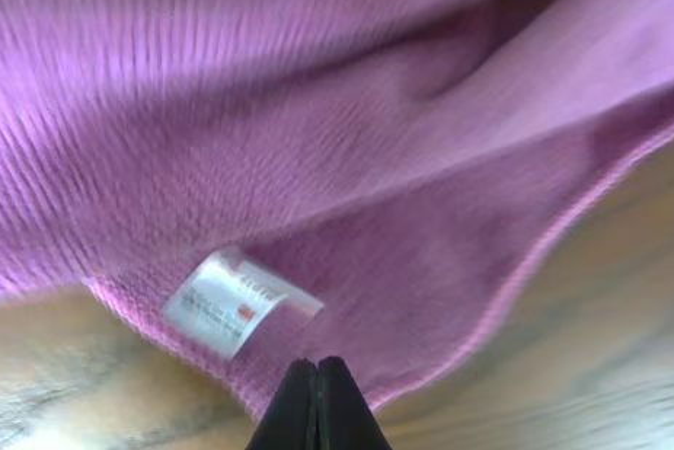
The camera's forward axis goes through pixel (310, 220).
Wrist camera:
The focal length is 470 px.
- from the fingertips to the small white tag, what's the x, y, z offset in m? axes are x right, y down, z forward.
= (-0.019, -0.017, 0.019)
